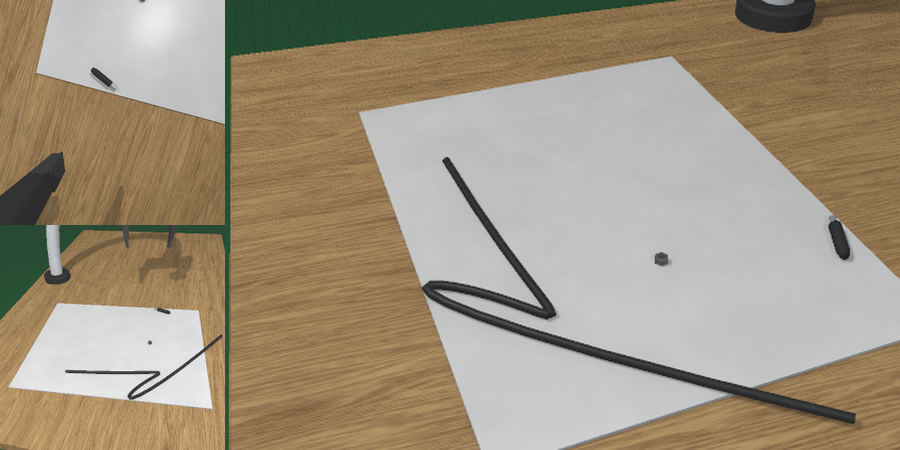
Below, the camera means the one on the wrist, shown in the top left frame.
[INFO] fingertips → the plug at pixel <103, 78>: 6.7 inches.
